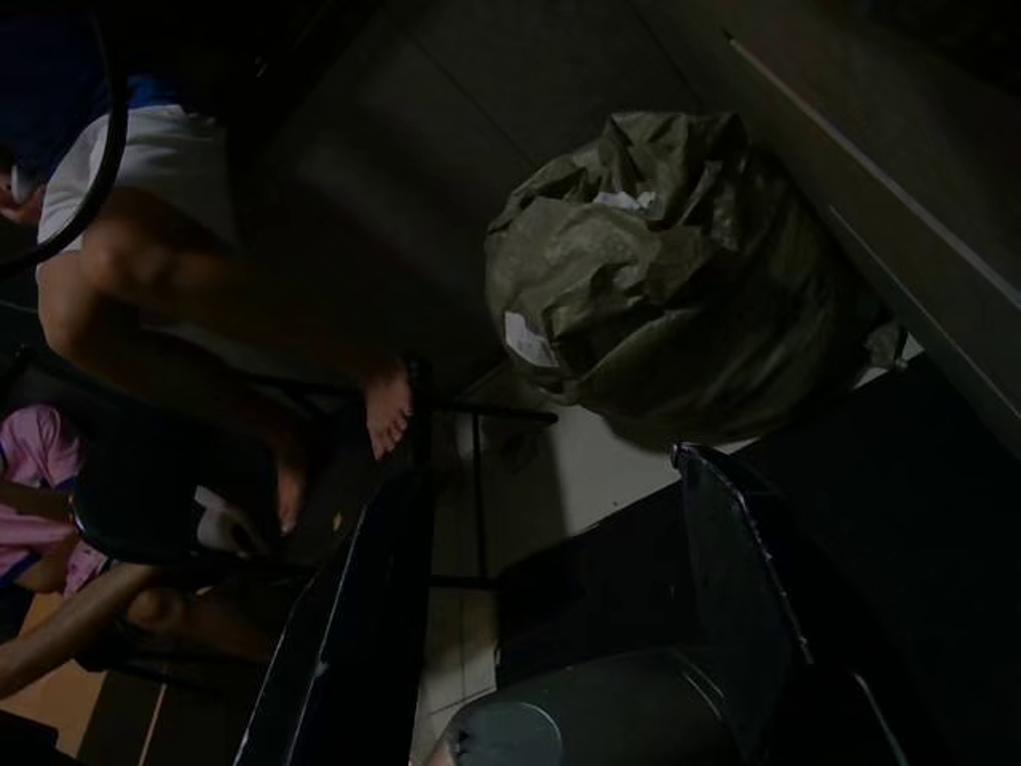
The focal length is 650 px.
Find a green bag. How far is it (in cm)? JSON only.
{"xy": [686, 272], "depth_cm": 83.4}
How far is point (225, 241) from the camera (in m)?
1.000
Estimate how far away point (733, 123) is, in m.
0.872
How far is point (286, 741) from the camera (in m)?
0.063
